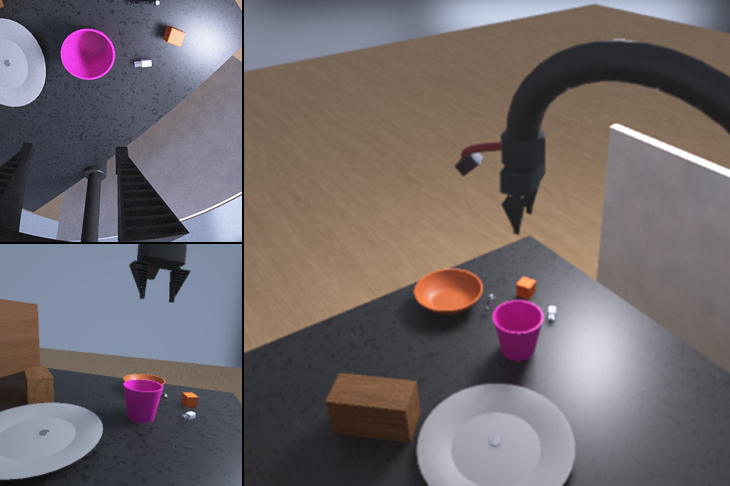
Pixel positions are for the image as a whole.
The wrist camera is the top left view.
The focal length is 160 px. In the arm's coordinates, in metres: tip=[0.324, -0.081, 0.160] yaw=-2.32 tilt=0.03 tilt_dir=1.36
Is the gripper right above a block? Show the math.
Block: pixel (174, 36)
Going straight down, the gripper lands at: (100, 46)
Offset right in the image: about 0.139 m
Offset up in the image: about 0.040 m
Image right, in the arm's axes = (cos(yaw), sin(yaw)) = (cos(-2.32), sin(-2.32)) = (-0.681, -0.732)
Image up, in the arm's axes = (-sin(yaw), cos(yaw)) = (0.732, -0.681)
Move = offset right * image right + offset up * image up = 0.139 * (-0.681, -0.732) + 0.040 * (0.732, -0.681) = (-0.065, -0.129) m
Goal = tip + move = (0.324, -0.081) + (-0.065, -0.129) = (0.259, -0.210) m
Length of the move = sqrt((-0.065)^2 + (-0.129)^2) = 0.144 m
Lined up (within 0.02 m)? 0.144 >= 0.02, so no
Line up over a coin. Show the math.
Coin: pixel (7, 63)
Going straight down, the gripper lands at: (100, 46)
Offset right in the image: about -0.225 m
Offset up in the image: about -0.026 m
Image right, in the arm's axes = (cos(yaw), sin(yaw)) = (cos(-2.32), sin(-2.32)) = (-0.681, -0.732)
Image up, in the arm's axes = (-sin(yaw), cos(yaw)) = (0.732, -0.681)
Move = offset right * image right + offset up * image up = -0.225 * (-0.681, -0.732) + (-0.026) * (0.732, -0.681) = (0.134, 0.182) m
Goal = tip + move = (0.324, -0.081) + (0.134, 0.182) = (0.458, 0.101) m
Length of the move = sqrt(0.134^2 + 0.182^2) = 0.226 m
Lined up to begin with (within 0.02 m)? 0.226 >= 0.02, so no
